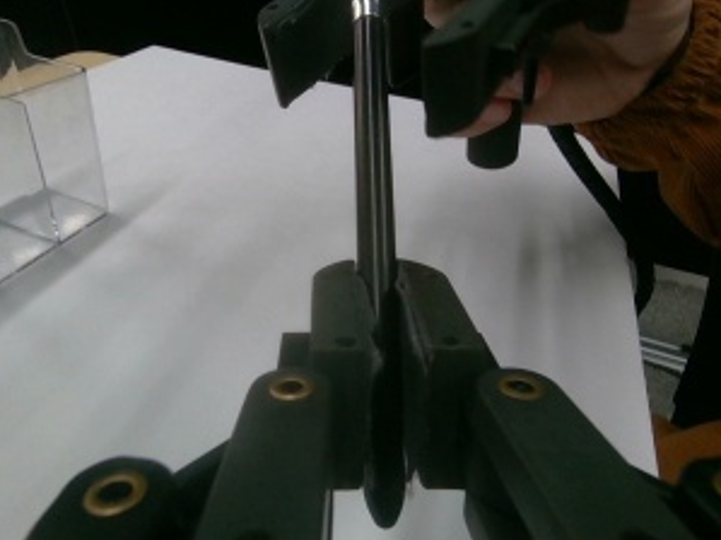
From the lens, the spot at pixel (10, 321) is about 23 cm away.
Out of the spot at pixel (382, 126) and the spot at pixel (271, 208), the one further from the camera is the spot at pixel (271, 208).
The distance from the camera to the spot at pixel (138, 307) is 25 cm.
